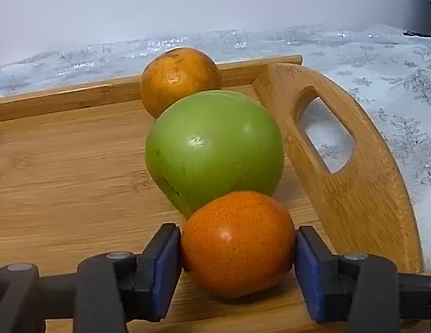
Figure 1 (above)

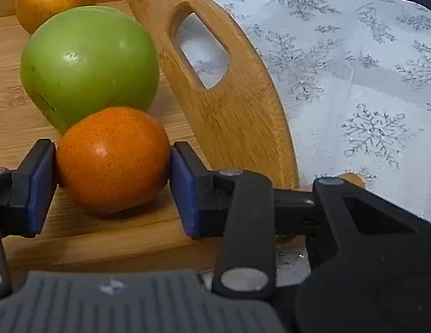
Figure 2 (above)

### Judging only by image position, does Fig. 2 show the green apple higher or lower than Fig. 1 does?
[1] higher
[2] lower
1

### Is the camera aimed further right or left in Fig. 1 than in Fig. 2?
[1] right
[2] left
2

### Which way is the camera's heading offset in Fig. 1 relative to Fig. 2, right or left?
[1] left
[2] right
1

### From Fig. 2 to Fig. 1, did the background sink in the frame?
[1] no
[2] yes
2

